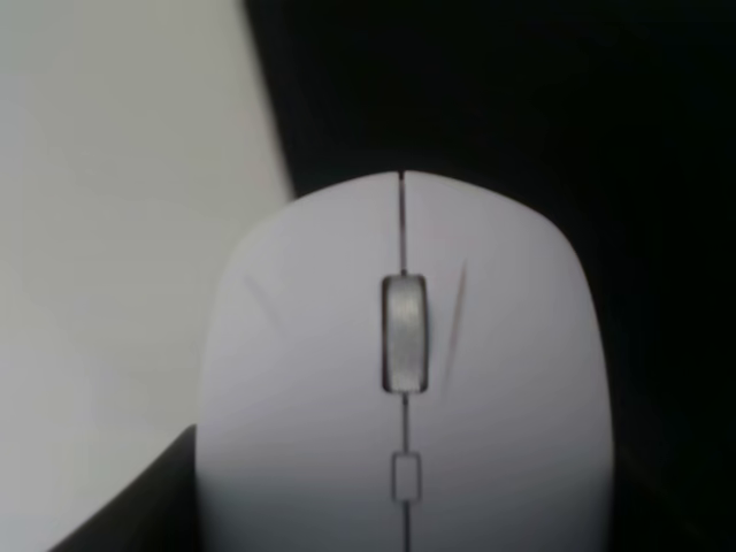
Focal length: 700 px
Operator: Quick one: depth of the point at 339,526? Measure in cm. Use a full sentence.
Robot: From where the picture was taken, the point at 339,526 is about 9.6 centimeters away.
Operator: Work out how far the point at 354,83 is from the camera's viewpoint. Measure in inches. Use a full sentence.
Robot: The point at 354,83 has a depth from the camera of 7.1 inches.
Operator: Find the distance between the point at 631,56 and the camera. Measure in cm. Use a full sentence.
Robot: Along the camera's viewing axis, the point at 631,56 is 19.0 centimeters out.
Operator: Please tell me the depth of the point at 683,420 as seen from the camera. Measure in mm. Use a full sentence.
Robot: Relative to the camera, the point at 683,420 sits at a depth of 198 millimeters.
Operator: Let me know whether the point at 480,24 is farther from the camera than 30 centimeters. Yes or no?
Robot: No
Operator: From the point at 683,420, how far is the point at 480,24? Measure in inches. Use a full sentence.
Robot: The point at 683,420 and the point at 480,24 are 4.8 inches apart.
